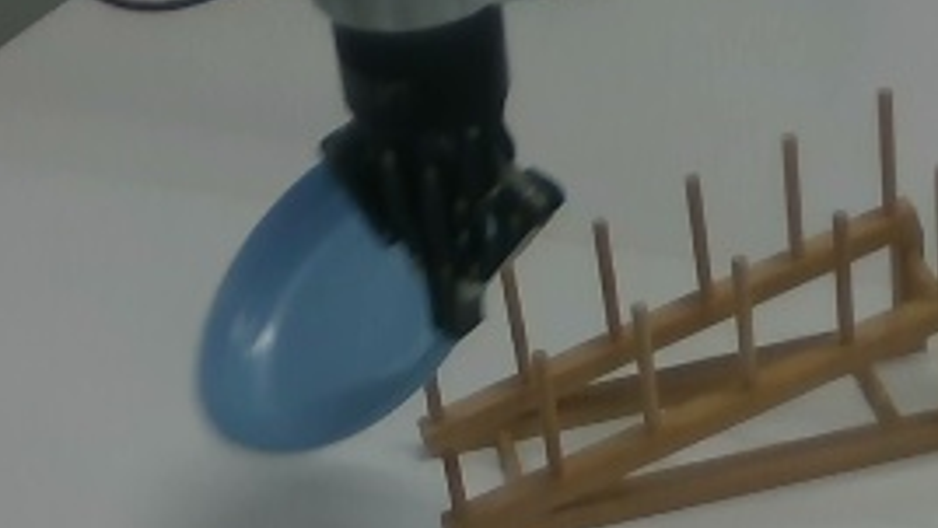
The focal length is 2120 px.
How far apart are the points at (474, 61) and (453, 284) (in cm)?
12.9
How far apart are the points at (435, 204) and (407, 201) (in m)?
0.02
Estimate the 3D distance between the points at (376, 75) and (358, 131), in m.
0.07
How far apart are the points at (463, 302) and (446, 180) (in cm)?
7.8
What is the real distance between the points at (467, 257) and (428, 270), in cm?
2.6
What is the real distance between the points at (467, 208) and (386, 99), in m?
0.07
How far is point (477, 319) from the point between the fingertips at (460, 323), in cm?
1.8
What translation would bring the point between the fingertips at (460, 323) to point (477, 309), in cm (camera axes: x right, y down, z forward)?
0.9, -0.6, -1.9
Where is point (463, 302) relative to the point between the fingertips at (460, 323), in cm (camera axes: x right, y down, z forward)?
0.2, -1.0, -2.1
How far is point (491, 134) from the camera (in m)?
0.92
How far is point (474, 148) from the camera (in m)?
0.92
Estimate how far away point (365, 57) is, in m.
0.89
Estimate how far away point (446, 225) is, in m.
0.95
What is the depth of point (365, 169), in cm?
98.6
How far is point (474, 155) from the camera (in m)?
0.92
